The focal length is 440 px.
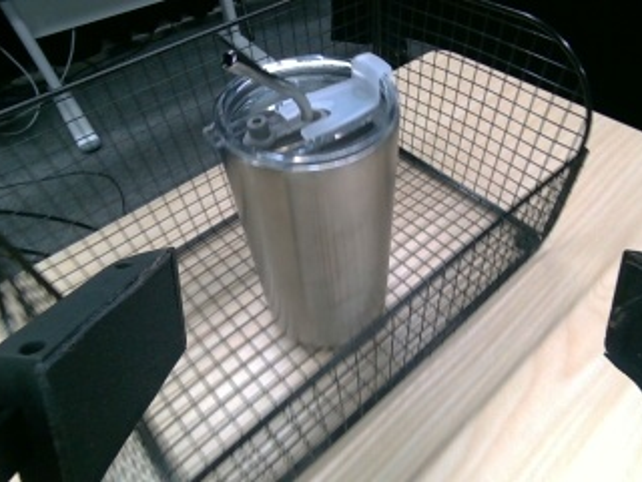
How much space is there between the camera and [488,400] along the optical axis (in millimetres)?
275

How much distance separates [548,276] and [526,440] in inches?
5.24

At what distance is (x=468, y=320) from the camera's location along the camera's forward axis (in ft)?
1.032

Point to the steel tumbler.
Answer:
(319, 231)

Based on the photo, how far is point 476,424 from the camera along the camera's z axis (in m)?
0.267

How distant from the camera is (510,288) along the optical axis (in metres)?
0.329

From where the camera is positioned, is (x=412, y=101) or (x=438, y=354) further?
(x=412, y=101)

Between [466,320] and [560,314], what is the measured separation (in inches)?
2.81

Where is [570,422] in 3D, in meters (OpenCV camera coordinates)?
(0.158, 0.115, 0.261)

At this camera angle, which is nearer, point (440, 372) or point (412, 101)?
point (440, 372)

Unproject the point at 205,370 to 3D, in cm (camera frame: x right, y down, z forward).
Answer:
(-8.0, 9.1, 31.1)

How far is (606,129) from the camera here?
0.446 m

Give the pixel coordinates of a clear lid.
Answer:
(346, 103)

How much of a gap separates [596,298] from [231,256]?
294mm

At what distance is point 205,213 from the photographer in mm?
418

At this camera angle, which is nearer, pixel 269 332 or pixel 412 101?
pixel 269 332

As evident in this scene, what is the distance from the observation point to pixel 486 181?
41.6 cm

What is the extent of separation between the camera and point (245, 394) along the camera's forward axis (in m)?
0.297

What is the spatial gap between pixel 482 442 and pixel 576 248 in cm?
18.6
